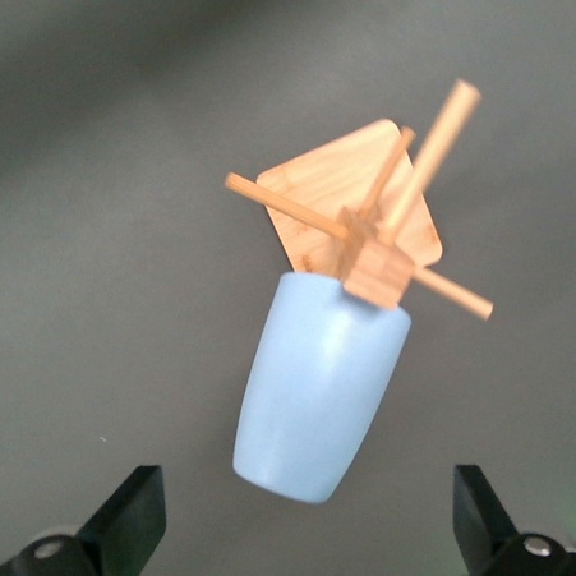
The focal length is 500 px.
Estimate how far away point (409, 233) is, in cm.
54.7
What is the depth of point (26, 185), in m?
0.54
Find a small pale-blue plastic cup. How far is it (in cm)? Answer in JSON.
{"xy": [330, 348], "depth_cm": 22.9}
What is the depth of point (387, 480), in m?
0.63
